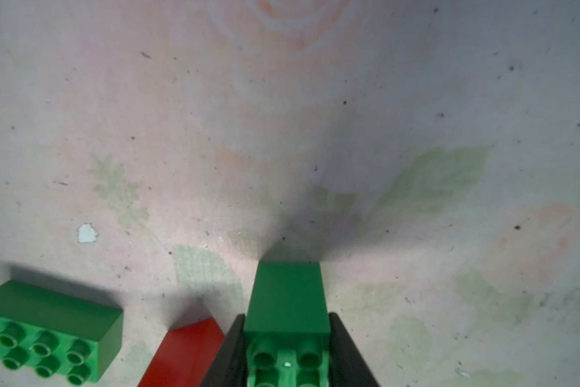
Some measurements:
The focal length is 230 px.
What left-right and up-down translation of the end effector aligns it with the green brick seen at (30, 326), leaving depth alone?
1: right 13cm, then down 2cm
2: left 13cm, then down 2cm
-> 2
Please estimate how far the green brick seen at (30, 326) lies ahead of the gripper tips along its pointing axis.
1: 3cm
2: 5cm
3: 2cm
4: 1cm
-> 4
